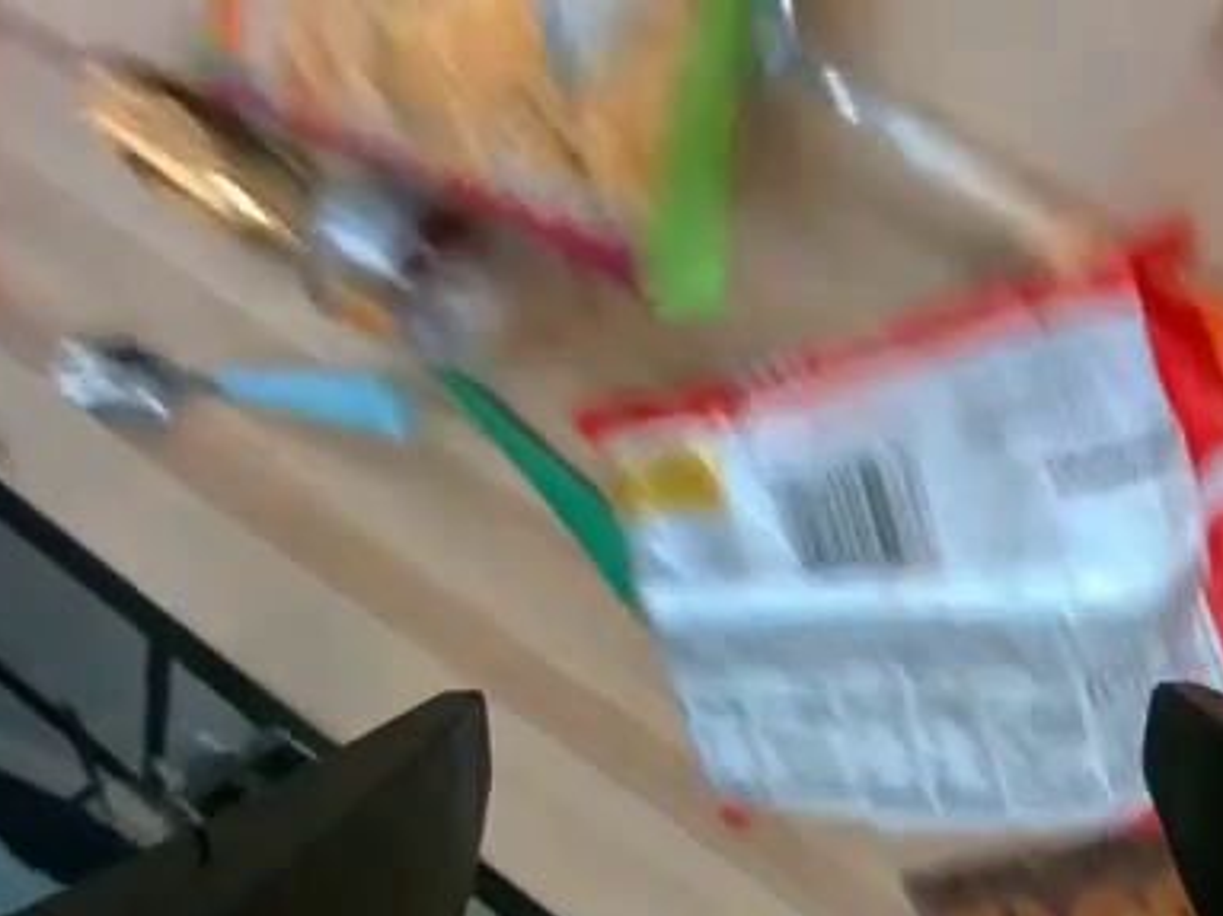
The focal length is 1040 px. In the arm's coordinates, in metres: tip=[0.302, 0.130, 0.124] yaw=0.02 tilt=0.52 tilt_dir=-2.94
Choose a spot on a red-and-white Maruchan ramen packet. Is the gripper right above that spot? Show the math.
Red-and-white Maruchan ramen packet: pixel (953, 528)
Going straight down, the gripper lands at: (1059, 479)
Error right in the picture ≈ -0.017 m
Error up in the picture ≈ -0.012 m
Picture right, in the arm's axes = (cos(yaw), sin(yaw)) = (cos(0.02), sin(0.02)) = (1.000, 0.020)
Picture up, in the arm's axes = (-sin(yaw), cos(yaw)) = (-0.020, 1.000)
Move = error right · picture right + error up · picture up = -0.017 · (1.000, 0.020) + (-0.012) · (-0.020, 1.000) = (-0.017, -0.012) m
Goal = tip + move = (0.302, 0.130) + (-0.017, -0.012) = (0.285, 0.118) m
Distance to move = √((-0.017)² + (-0.012)²) = 0.021 m
Lined up (within 0.02 m)? 0.021 ≥ 0.02, so no
